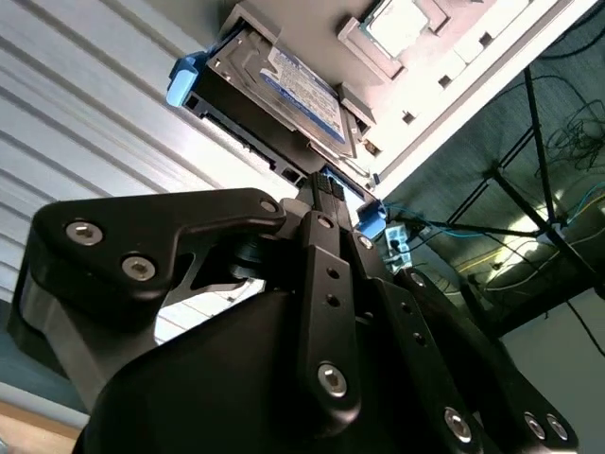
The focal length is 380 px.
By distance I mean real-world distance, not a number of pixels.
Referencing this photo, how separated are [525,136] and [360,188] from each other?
1.13 meters

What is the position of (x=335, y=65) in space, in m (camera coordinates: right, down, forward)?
(0.026, -0.124, 0.291)

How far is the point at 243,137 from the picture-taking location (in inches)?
6.74

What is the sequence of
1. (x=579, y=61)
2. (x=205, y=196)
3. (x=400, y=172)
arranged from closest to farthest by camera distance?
1. (x=205, y=196)
2. (x=400, y=172)
3. (x=579, y=61)

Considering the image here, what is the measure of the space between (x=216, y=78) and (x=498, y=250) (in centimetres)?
152.5

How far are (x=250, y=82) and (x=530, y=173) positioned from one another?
1358mm

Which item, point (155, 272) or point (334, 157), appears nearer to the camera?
point (155, 272)

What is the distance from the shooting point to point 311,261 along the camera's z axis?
0.10 meters

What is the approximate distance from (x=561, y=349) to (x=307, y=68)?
137.9 cm

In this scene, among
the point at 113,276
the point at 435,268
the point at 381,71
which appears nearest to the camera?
the point at 113,276

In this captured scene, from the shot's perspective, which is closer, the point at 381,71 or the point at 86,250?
the point at 86,250

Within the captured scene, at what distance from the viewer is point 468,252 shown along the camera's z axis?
56.66 inches

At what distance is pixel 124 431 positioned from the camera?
0.167ft

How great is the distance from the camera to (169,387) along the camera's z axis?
5.9cm

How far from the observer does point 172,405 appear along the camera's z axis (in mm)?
57

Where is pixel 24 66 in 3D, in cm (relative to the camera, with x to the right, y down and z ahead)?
(-22.5, -12.9, 30.0)

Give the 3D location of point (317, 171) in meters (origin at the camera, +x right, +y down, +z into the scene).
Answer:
(0.007, -0.023, 0.162)

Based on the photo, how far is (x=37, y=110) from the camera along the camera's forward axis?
0.32 m

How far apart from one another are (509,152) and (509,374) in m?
1.27

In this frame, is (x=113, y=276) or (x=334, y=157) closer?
(x=113, y=276)

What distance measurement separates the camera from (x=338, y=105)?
264 mm

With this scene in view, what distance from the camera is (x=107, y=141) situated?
335 mm

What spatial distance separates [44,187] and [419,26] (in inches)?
14.37
